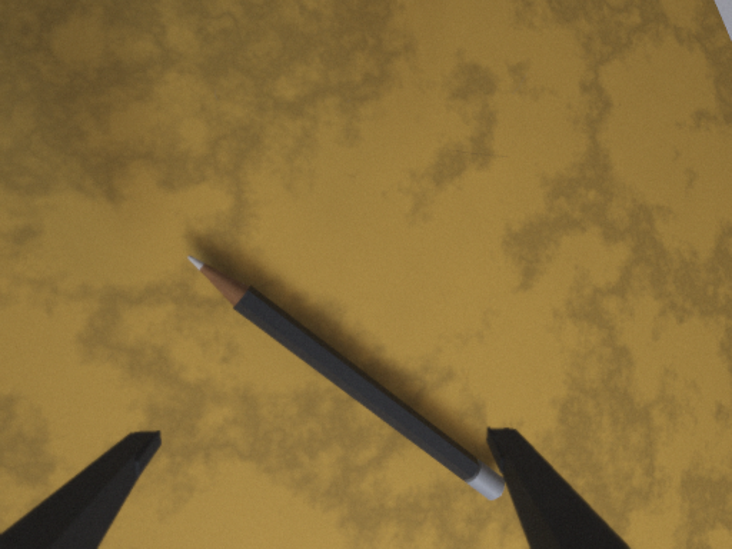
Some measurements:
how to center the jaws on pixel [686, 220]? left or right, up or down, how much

You'd go 6.6 inches right and 1.5 inches up.

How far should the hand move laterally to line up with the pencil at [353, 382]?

Should be 0.3 inches right.

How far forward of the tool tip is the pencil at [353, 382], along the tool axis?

Still 2.0 inches.

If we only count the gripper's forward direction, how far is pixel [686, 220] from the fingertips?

Around 5.2 inches forward.

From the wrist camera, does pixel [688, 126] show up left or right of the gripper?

Easy: right.

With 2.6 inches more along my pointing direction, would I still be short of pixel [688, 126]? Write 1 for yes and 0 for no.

1

